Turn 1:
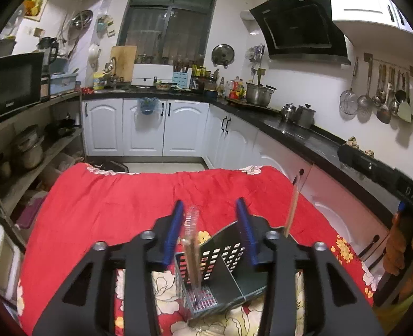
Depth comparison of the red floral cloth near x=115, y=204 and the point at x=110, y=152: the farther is the point at x=110, y=152.
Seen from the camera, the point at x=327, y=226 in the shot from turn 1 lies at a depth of 1.2 feet.
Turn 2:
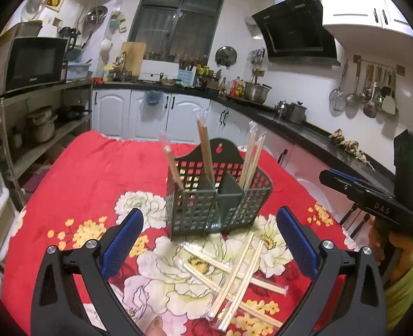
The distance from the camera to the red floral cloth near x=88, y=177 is 1.1 feet.
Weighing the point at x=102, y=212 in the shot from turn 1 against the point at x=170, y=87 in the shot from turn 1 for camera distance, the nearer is the point at x=102, y=212 in the shot from turn 1.
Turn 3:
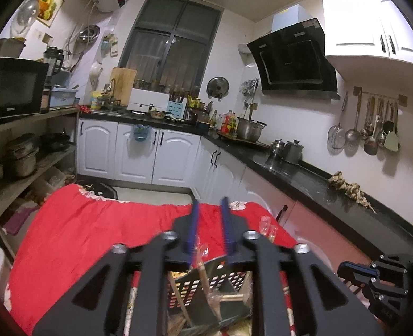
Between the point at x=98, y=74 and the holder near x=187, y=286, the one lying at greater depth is the point at x=98, y=74.
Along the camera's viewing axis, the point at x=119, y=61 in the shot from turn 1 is 4.6 feet out.
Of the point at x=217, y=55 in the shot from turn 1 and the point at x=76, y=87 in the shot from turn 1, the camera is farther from the point at x=217, y=55 in the shot from turn 1.
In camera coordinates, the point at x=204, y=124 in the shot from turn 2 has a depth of 0.8 feet.
